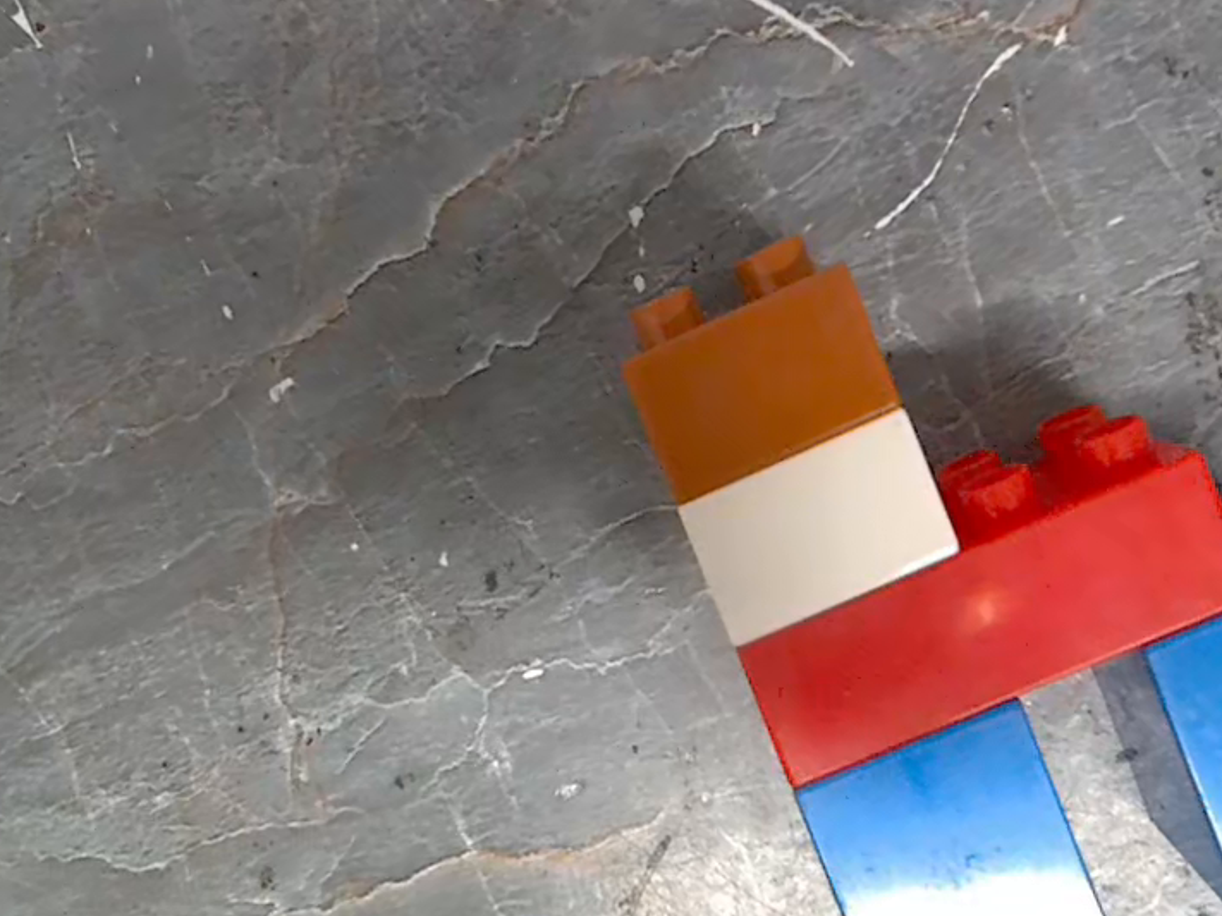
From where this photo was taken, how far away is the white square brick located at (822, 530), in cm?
14.8 cm.

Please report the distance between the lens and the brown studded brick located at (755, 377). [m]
0.147 m.

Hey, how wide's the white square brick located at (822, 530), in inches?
0.7 in.

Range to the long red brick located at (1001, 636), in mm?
147 mm.

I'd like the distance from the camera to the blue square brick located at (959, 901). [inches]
5.9 in.

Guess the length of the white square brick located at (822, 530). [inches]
1.2 in.

